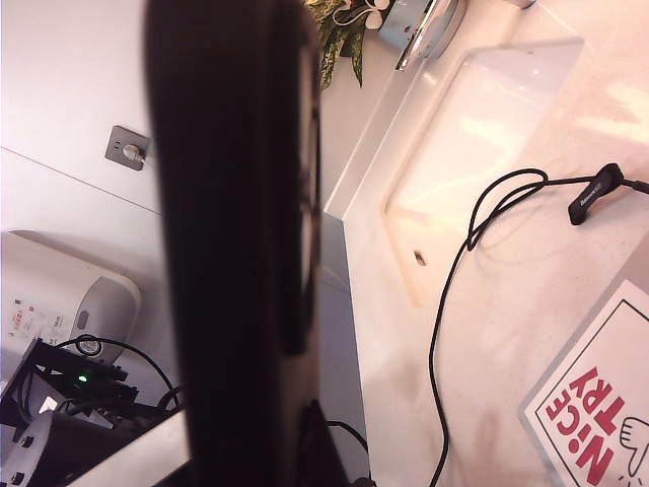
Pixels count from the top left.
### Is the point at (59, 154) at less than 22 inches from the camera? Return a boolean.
false

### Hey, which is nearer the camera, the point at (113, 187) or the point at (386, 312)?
the point at (386, 312)

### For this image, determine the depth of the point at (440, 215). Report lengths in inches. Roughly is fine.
approximately 25 inches

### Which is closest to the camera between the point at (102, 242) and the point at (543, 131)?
the point at (543, 131)

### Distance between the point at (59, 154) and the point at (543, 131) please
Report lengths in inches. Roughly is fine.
approximately 43 inches

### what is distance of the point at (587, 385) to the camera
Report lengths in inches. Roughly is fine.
approximately 9 inches

